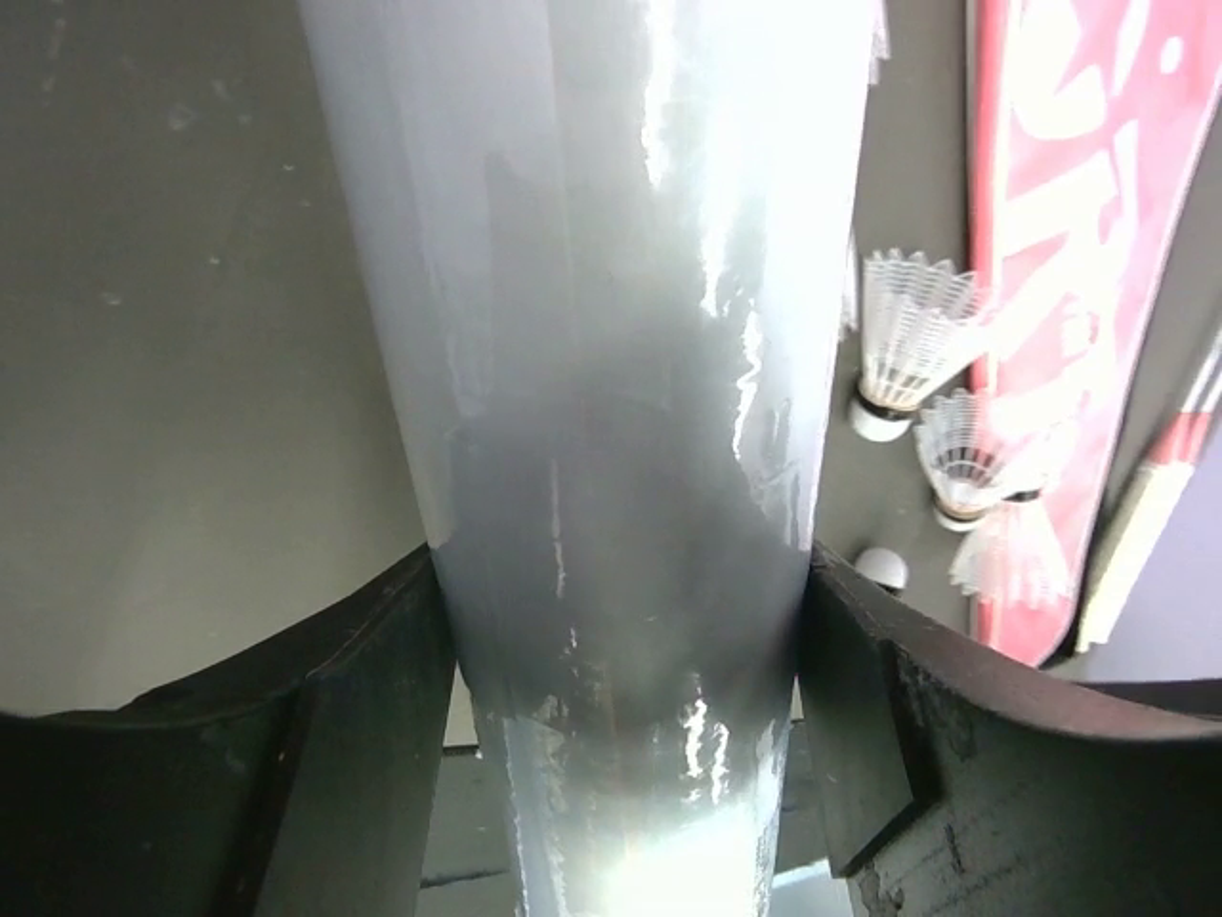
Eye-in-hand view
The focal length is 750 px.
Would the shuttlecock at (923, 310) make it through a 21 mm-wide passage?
No
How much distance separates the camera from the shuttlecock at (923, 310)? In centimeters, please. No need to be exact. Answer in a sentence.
The distance from the camera to the shuttlecock at (923, 310) is 28 cm.
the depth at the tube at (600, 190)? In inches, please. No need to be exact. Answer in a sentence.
The camera is separated from the tube at (600, 190) by 3 in.
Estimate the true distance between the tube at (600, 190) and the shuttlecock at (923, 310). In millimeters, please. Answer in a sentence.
The segment joining the tube at (600, 190) and the shuttlecock at (923, 310) has a length of 243 mm.
